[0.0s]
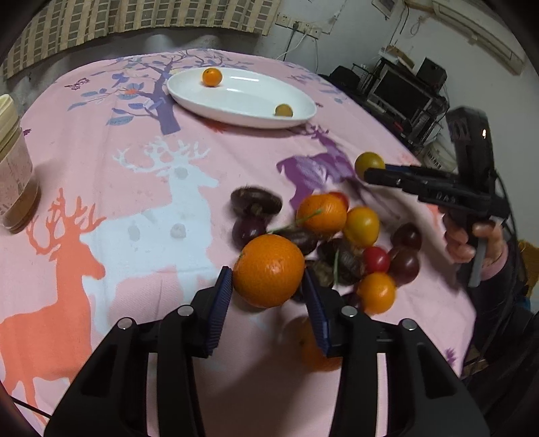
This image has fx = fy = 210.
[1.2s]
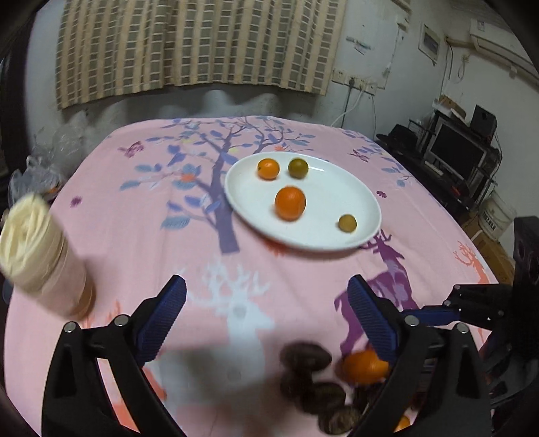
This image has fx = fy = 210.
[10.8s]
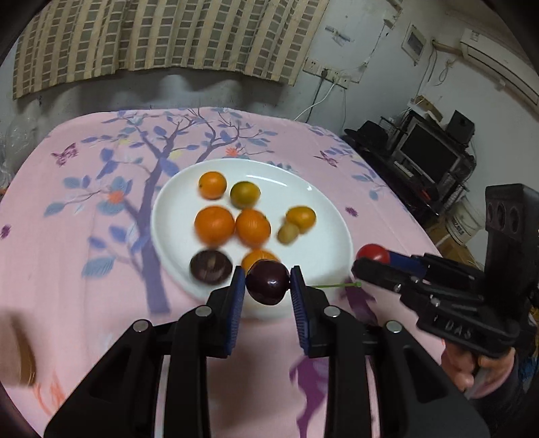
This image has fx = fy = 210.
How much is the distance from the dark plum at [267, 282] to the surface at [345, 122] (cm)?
136.4
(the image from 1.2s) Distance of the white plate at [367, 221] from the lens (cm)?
30.5
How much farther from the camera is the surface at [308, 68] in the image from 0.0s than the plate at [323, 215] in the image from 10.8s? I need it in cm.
78.3
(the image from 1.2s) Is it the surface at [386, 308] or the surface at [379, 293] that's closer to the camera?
surface at [386, 308]
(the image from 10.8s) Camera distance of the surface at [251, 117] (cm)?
54.6
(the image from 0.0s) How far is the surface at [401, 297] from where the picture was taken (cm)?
17.3
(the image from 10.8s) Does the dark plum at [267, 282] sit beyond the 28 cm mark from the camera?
No.
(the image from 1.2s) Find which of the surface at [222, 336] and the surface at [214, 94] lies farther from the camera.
surface at [214, 94]
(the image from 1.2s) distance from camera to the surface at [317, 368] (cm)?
13.7
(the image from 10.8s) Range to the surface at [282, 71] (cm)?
74.4
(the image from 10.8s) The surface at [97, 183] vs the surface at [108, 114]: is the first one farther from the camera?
No.
